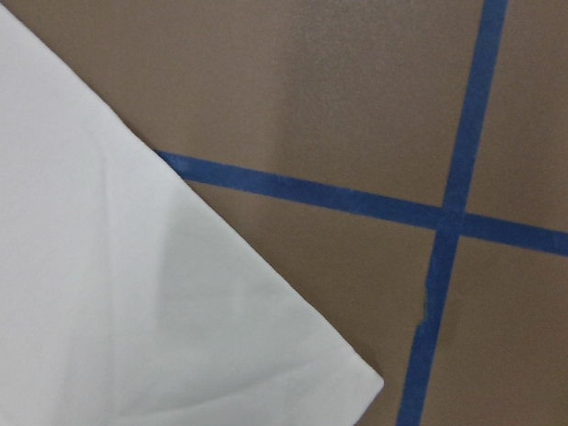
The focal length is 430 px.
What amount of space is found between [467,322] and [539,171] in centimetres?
7.2

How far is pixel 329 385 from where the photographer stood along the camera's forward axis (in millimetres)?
182

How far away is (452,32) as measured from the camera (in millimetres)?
182

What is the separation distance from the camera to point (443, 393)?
183mm

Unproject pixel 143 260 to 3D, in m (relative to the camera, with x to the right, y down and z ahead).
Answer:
(-0.061, 0.021, 0.186)

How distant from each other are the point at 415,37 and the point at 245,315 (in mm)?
141

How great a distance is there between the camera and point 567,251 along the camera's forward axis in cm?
18.1

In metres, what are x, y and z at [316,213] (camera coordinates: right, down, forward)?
(0.014, 0.000, 0.184)

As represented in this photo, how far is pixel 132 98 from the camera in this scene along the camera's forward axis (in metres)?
0.187

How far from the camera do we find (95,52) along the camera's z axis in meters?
0.187

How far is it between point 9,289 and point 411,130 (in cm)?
19.0

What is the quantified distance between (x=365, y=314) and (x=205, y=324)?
6.9 centimetres

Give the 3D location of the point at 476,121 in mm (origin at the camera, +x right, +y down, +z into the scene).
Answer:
(83, -39, 182)

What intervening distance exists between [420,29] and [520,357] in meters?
0.147

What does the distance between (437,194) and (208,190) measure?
99mm

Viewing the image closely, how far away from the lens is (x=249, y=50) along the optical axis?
0.606 feet

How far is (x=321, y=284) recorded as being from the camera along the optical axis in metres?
0.185

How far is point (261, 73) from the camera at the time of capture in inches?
7.27
